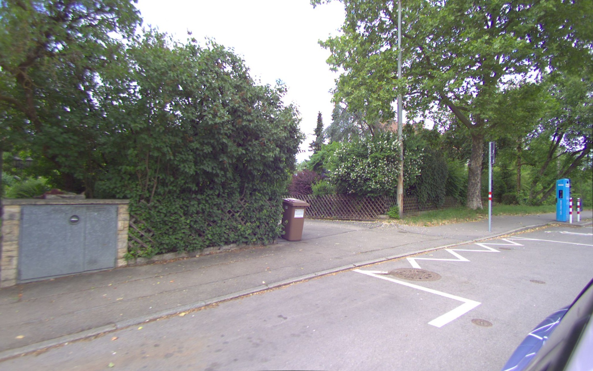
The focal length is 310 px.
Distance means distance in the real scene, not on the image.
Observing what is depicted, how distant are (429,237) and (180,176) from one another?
704 centimetres

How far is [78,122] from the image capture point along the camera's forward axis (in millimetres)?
4916

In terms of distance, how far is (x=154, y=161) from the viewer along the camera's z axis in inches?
226

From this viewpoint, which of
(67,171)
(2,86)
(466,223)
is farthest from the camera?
(466,223)

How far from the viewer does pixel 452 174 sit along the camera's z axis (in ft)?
60.9

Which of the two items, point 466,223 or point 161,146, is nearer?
point 161,146

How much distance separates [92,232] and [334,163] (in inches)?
381

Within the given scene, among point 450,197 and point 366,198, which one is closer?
point 366,198

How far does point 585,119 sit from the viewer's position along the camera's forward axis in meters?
21.3

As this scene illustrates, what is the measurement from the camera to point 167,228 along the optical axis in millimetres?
6150

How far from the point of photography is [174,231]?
592 cm

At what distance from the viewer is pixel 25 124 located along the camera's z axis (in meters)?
5.41

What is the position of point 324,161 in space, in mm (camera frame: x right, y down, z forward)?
(1712, -1033, 16355)

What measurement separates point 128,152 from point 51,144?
4.09 feet

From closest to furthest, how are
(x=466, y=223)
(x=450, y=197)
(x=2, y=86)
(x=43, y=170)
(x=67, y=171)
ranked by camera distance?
(x=67, y=171)
(x=2, y=86)
(x=43, y=170)
(x=466, y=223)
(x=450, y=197)

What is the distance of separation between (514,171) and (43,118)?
3742cm

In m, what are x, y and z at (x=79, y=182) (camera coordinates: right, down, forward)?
(-4.12, 0.01, 5.94)

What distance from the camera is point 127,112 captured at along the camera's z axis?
499 cm

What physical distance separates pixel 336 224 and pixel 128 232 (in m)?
7.66

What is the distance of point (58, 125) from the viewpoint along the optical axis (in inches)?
206

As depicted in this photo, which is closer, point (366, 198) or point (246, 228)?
point (246, 228)

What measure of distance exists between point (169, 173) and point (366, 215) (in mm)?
9019

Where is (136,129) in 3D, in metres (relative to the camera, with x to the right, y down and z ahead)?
(-2.43, -0.79, 4.78)
